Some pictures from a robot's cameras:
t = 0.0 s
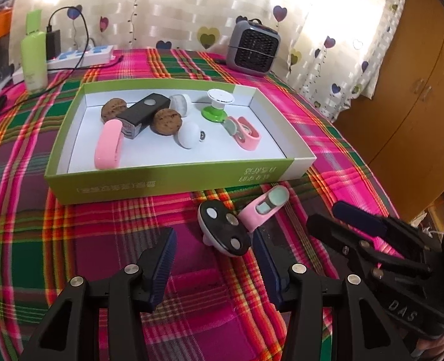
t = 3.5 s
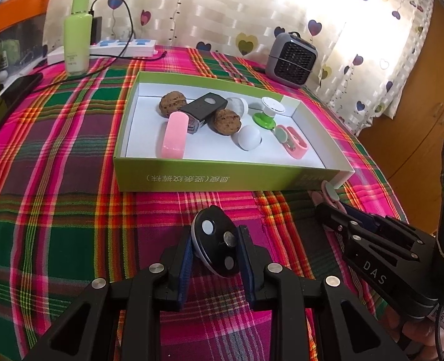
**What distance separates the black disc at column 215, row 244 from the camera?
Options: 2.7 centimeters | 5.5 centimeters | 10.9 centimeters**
10.9 centimeters

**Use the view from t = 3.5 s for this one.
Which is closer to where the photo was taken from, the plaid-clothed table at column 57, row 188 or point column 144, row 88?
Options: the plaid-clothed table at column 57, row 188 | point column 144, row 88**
the plaid-clothed table at column 57, row 188

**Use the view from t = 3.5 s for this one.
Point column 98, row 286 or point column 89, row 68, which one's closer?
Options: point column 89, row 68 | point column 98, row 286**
point column 98, row 286

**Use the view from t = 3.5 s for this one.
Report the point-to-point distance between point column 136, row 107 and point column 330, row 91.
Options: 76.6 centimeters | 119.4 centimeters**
76.6 centimeters

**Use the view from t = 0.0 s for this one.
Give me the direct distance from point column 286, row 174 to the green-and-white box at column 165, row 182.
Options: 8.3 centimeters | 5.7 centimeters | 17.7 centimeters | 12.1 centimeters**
12.1 centimeters

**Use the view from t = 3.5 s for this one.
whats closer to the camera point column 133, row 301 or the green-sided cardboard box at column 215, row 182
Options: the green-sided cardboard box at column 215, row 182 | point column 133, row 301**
point column 133, row 301

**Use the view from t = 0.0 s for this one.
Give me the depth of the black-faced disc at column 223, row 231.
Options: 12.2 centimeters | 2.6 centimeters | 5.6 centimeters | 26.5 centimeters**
12.2 centimeters

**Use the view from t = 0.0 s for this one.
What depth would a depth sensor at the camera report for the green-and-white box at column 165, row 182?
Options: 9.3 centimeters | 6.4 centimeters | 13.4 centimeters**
13.4 centimeters

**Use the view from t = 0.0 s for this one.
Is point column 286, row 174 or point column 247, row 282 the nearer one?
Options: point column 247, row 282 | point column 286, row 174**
point column 247, row 282

